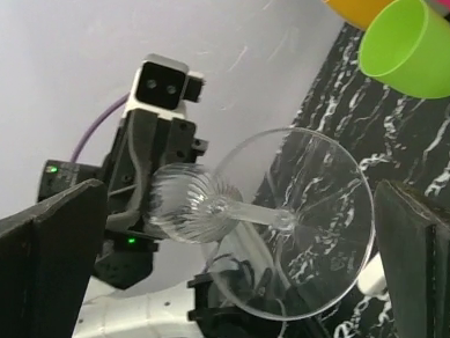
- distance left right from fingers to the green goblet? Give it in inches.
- Right: 5.6in
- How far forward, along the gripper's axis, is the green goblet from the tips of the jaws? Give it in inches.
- 8.7in
